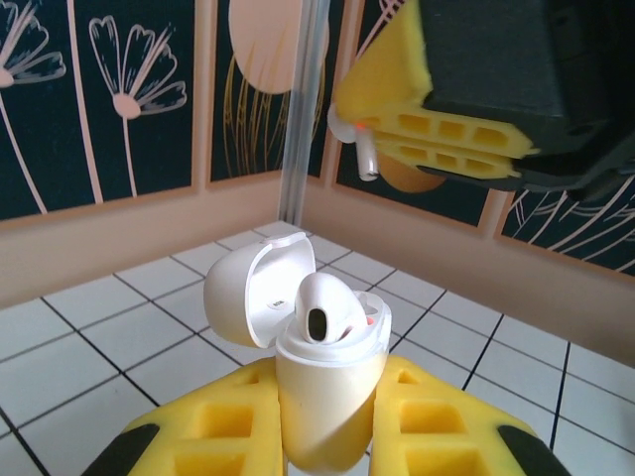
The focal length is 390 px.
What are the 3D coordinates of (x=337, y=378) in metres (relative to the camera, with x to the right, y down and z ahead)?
(0.004, 0.025, 0.070)

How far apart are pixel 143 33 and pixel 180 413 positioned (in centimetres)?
59.8

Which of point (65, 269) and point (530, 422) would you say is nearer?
point (530, 422)

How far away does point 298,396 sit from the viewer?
7.3 centimetres

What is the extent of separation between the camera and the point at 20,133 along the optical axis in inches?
17.85

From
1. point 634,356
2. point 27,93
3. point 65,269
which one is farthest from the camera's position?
point 634,356

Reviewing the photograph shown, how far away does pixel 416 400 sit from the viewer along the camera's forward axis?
71 millimetres

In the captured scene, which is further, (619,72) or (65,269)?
(65,269)

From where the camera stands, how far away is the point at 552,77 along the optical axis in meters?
0.101

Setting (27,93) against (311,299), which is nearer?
(311,299)

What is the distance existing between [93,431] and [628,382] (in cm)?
65.8

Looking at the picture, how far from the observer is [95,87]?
1.656 feet

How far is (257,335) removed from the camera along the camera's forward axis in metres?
0.078

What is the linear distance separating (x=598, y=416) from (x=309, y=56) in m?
0.759

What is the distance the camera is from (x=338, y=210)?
0.872 meters

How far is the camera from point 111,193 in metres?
0.570

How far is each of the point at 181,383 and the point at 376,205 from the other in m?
0.532

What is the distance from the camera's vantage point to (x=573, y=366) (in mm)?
550

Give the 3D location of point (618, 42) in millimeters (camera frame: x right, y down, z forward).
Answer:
(80, -52, 102)

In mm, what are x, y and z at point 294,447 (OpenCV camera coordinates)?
(-4, 41, 77)

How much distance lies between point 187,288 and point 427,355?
1.185 ft

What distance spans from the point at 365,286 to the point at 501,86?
0.590 metres

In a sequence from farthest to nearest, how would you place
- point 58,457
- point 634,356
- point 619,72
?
point 634,356, point 58,457, point 619,72
